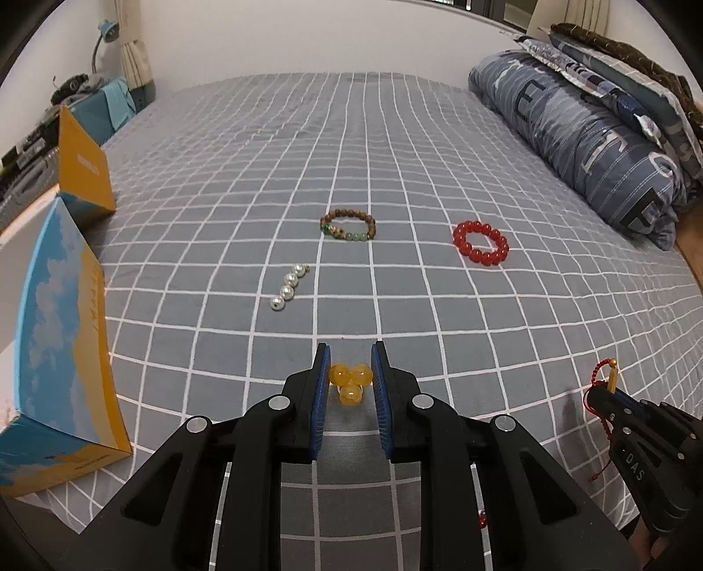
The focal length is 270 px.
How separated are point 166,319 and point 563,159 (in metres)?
0.838

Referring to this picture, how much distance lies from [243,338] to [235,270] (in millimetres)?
75

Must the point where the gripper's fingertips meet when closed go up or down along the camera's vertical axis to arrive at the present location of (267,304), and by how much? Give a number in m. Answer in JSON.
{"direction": "up", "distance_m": 0.022}

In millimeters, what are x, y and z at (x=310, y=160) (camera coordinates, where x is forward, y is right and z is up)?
(413, -65, 213)

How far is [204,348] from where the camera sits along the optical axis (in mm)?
191

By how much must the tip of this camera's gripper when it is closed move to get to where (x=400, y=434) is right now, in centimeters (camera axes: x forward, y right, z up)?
(-6.4, 1.4, -0.6)

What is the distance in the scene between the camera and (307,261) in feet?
0.833

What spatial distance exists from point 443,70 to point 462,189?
866 mm

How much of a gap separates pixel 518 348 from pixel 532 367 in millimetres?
22

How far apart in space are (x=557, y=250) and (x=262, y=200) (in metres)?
0.412

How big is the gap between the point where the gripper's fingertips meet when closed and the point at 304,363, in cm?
7.2

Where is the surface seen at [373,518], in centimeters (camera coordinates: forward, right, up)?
(12.3, 1.5, -14.3)

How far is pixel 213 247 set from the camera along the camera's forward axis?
0.262 metres

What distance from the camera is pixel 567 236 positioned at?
320 millimetres

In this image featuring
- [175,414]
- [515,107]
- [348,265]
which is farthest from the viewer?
[515,107]

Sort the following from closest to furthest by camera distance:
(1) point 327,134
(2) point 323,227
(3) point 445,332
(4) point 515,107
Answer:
(3) point 445,332
(2) point 323,227
(1) point 327,134
(4) point 515,107

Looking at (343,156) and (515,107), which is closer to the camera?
(343,156)

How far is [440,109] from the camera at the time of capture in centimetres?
68.4

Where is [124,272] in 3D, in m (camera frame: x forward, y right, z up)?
(0.231, -0.259, 0.018)

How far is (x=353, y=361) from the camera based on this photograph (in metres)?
0.194

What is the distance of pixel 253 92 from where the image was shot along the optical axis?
0.709m

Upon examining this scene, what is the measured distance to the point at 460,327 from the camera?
21.6 cm

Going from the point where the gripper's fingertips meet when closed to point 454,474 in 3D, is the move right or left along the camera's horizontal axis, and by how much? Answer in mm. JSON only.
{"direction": "right", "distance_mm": 24}

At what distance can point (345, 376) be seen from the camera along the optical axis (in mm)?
123

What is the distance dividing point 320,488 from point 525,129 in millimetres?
956

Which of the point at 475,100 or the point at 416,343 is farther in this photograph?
the point at 475,100

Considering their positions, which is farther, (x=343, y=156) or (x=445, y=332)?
(x=343, y=156)
